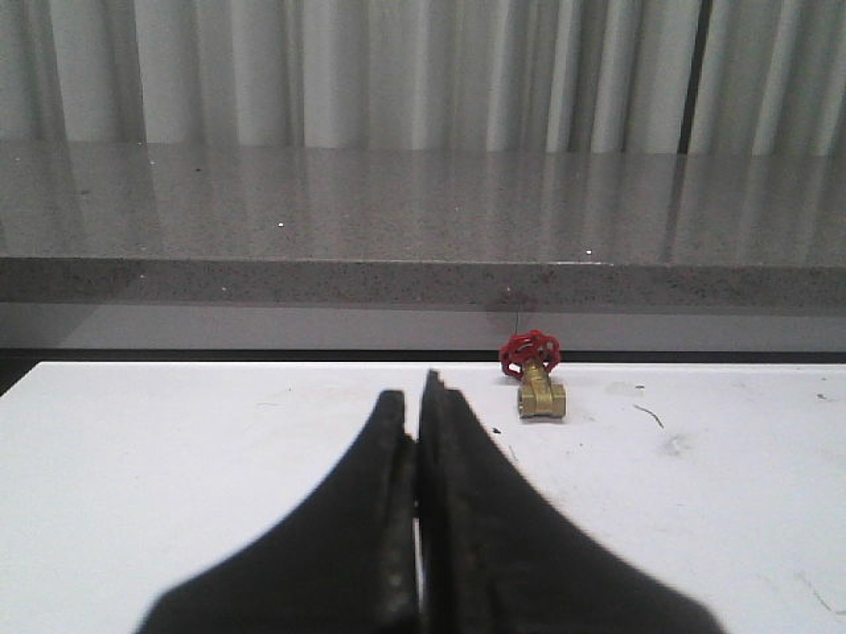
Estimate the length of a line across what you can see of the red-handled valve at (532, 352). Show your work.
Physical size ≈ 4.9 cm
Edges: (500, 359), (558, 348)
Apparent size = sqrt((558 - 500)^2 + (359 - 348)^2) = 59 px
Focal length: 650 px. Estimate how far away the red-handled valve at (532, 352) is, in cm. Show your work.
Depth = focal length * physical size / apparent size = 650 * 4.9 / 59 = 54.0 cm
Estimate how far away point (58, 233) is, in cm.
60.7
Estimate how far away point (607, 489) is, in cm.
42.2
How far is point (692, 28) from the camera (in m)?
1.085
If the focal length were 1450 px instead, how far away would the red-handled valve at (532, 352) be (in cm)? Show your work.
Depth = focal length * physical size / apparent size = 1450 * 4.9 / 59 = 120.4 cm
